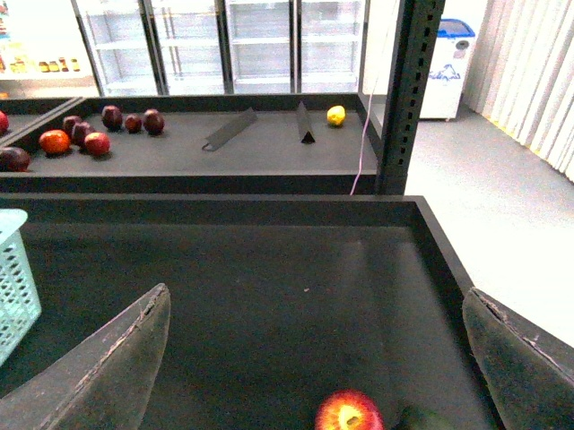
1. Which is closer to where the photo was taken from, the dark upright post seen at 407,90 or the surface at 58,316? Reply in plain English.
It looks like the surface at 58,316 is nearer.
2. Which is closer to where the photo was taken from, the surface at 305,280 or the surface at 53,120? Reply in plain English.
It looks like the surface at 305,280 is nearer.
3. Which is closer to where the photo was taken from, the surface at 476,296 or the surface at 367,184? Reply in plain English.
It looks like the surface at 476,296 is nearer.
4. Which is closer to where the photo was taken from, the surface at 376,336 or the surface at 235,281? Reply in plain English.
It looks like the surface at 376,336 is nearer.
